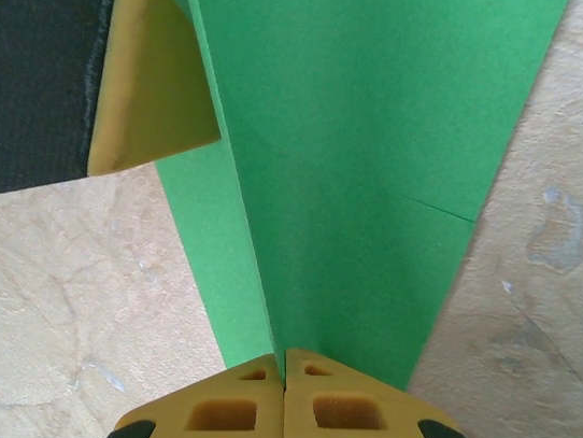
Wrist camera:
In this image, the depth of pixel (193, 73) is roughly 83 millimeters.
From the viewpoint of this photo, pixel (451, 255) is 86 millimeters away.
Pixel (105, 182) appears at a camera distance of 134 millimeters.
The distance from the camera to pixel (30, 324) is 158 millimeters.
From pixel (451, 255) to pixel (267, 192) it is 41 millimeters.
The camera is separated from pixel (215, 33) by 84 millimeters.
